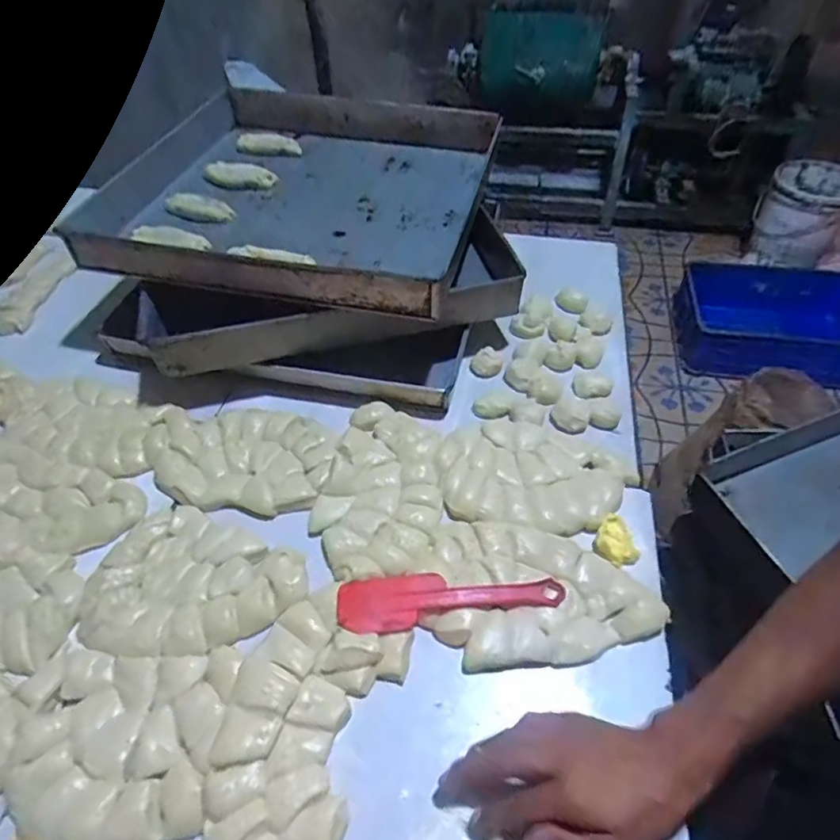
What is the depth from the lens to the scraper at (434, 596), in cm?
49.9
